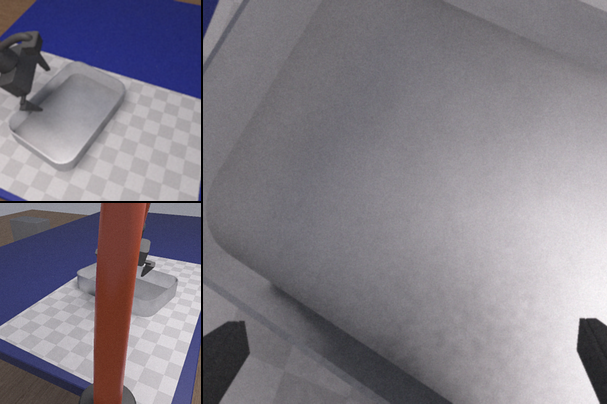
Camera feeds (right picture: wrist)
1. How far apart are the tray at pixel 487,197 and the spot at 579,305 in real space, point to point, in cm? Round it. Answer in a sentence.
From the tray at pixel 487,197 to the spot at 579,305 it is 7 centimeters.
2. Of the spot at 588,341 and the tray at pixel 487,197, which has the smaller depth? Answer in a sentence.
Between the tray at pixel 487,197 and the spot at 588,341, the nearer to the camera turns out to be the spot at 588,341.
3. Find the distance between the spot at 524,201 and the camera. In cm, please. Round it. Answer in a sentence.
Along the camera's viewing axis, the spot at 524,201 is 23 centimeters out.
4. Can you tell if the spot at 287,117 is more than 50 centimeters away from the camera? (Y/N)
N
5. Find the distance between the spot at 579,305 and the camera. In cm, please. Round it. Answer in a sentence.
The range from the camera to the spot at 579,305 is 22 centimeters.
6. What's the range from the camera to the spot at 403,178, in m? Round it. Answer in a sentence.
From the viewpoint of this photo, the spot at 403,178 is 0.25 meters away.
